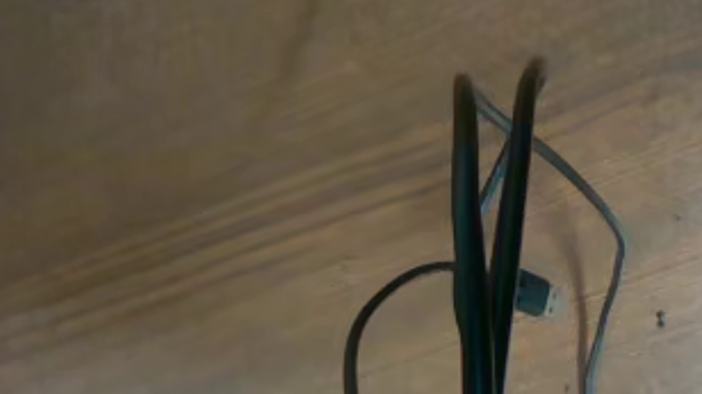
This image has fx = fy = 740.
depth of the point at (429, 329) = 353 millimeters.
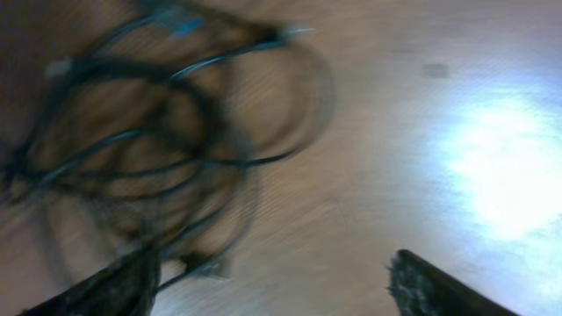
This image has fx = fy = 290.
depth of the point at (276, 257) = 183 millimeters.
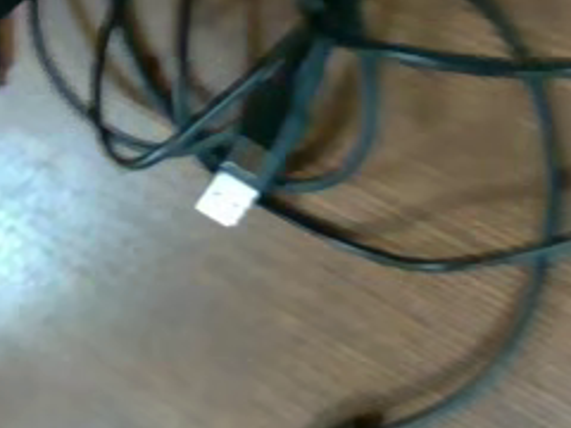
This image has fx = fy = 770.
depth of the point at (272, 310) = 230 millimeters.
